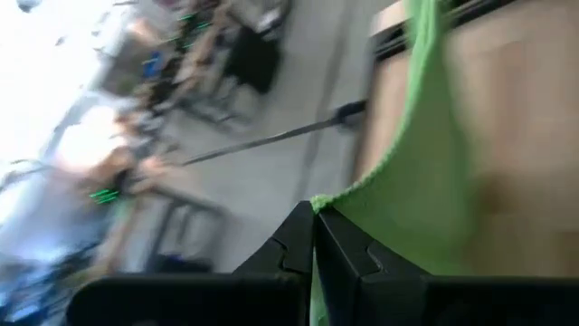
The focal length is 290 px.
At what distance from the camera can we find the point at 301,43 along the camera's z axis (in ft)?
11.309

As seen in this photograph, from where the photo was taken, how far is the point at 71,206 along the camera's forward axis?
10.254ft

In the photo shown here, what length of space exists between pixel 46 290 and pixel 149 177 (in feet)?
5.220

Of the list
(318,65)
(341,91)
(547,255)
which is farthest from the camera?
(318,65)

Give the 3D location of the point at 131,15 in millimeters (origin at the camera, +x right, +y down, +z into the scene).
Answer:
(-1624, -1519, 2941)

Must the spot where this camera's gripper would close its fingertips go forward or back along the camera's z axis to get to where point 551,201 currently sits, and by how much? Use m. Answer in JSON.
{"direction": "forward", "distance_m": 0.242}

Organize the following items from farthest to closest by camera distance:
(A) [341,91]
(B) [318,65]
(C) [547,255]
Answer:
1. (B) [318,65]
2. (A) [341,91]
3. (C) [547,255]

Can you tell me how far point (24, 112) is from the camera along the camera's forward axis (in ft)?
9.381

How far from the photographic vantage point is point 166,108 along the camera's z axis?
3.235 metres

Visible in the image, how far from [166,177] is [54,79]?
143.9 centimetres

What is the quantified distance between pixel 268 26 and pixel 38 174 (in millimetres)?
3067

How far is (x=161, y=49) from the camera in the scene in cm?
308.3

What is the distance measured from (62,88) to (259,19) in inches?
91.30

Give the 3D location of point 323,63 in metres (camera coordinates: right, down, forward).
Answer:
(0.312, -1.001, 2.880)

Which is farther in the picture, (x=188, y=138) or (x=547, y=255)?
(x=188, y=138)

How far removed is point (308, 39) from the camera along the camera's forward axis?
11.024 ft

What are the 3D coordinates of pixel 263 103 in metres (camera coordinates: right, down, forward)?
(-0.348, -0.770, 3.647)

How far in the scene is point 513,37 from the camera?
476mm

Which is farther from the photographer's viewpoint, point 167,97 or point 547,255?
point 167,97

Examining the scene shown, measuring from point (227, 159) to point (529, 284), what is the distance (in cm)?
364.7

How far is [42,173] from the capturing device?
296.6cm

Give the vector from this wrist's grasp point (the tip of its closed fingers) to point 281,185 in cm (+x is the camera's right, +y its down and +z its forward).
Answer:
(-9.8, 15.4, 250.4)

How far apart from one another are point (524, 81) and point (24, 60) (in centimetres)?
382.4

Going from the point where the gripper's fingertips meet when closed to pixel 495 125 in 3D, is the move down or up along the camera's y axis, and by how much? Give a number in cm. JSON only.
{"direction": "up", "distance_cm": 8.0}

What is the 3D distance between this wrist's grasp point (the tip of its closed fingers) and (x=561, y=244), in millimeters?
375

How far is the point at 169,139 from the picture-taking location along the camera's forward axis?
333.3cm
